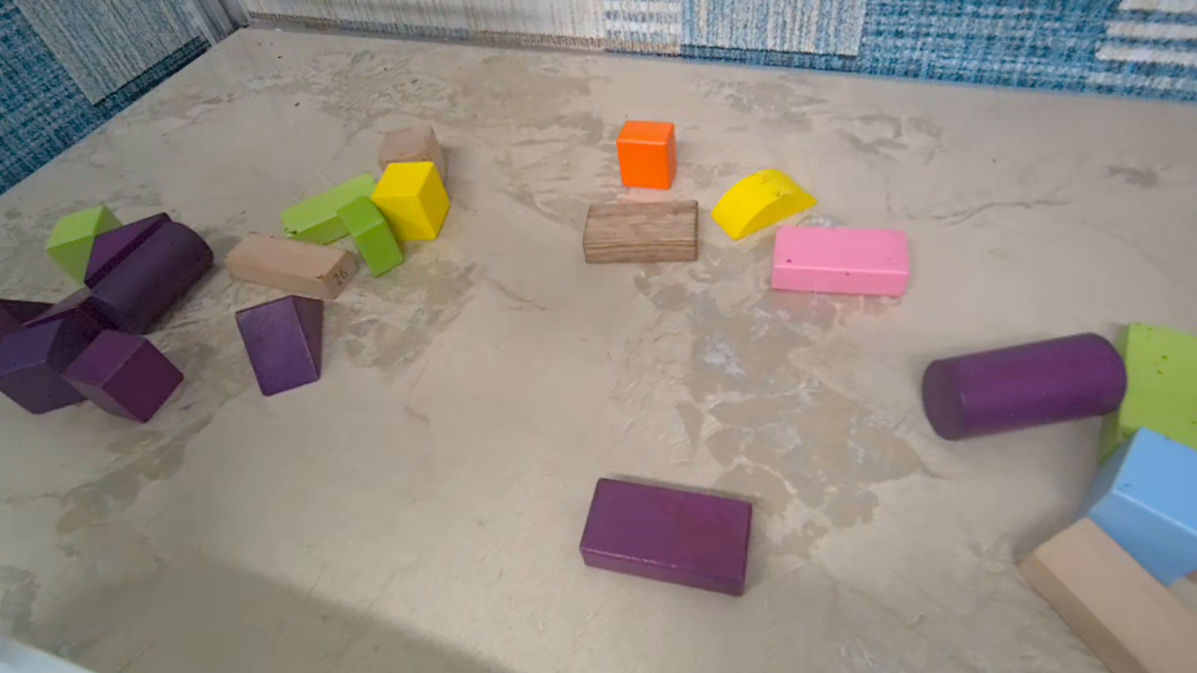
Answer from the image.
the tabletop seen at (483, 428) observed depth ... 11in.
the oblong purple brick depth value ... 9in.
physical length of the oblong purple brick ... 2in.
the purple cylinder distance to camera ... 9in.
